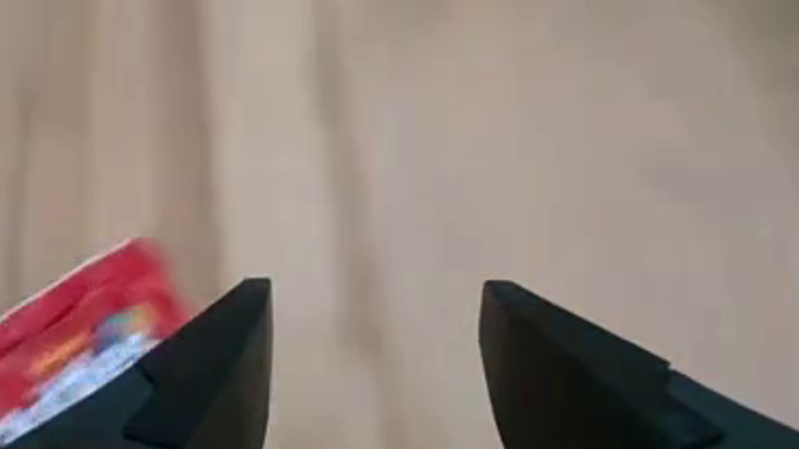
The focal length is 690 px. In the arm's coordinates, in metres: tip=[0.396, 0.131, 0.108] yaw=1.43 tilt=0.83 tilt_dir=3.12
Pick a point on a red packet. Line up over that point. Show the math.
Red packet: pixel (77, 334)
Spot straight below the gripper: (404, 406)
Gap right in the picture ≈ -0.099 m
Gap up in the picture ≈ 0.020 m
Picture right, in the arm's axes = (cos(yaw), sin(yaw)) = (cos(1.43), sin(1.43)) = (0.140, 0.990)
Picture up, in the arm's axes = (-sin(yaw), cos(yaw)) = (-0.990, 0.140)
Move = gap right * picture right + gap up * picture up = -0.099 * (0.140, 0.990) + 0.020 * (-0.990, 0.140) = (-0.034, -0.095) m
Target = tip + move = (0.396, 0.131) + (-0.034, -0.095) = (0.362, 0.036) m
Distance to move = sqrt((-0.034)^2 + (-0.095)^2) = 0.101 m
Lined up before the move (within 0.02 m)? 0.101 >= 0.02, so no
